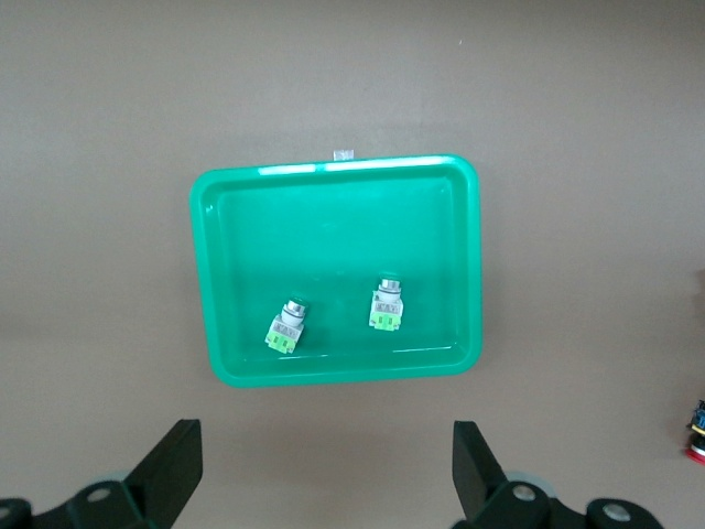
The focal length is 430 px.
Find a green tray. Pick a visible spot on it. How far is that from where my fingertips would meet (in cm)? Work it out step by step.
Where the fingertips would meet: at (329, 430), depth ≈ 16.4 cm
Green tray: at (312, 231), depth ≈ 52.4 cm
Forward = object depth − fingertip depth = 52.4 − 16.4 = 36.0 cm
Right of the fingertips ≈ -4.3 cm
Down from the fingertips ≈ -10.8 cm
Distance = √(forward² + right² + down²) = √(36.0² + (-4.3)² + (-10.8)²) = 37.8 cm
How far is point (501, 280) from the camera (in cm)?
53.6
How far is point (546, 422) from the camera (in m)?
0.569
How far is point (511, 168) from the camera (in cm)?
51.2
